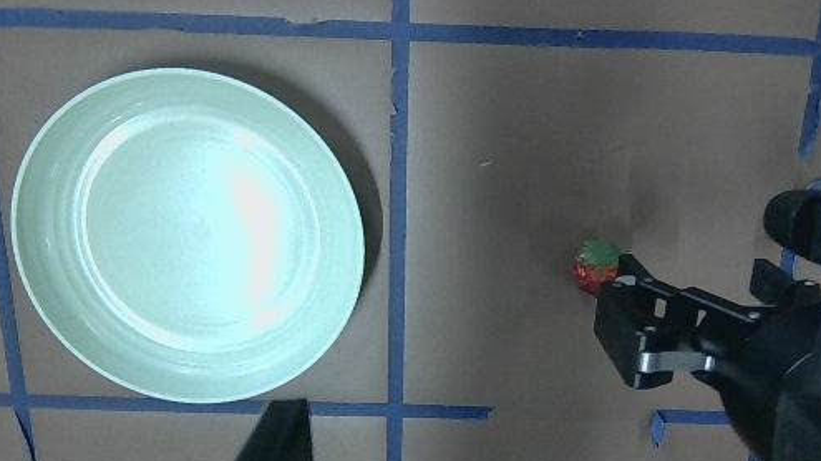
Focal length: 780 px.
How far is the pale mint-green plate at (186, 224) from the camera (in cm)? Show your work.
True span ≈ 19.7 cm
Edges: (36, 135), (337, 336)
Span in pixels = √((337 − 36)² + (336 − 135)²) = 362 px
Distance from the camera = focal length × true span / span in pixels = 780 × 19.7 / 362 = 42.4 cm
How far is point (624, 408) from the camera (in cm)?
50.0
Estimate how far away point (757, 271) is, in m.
0.377
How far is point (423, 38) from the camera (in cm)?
43.1
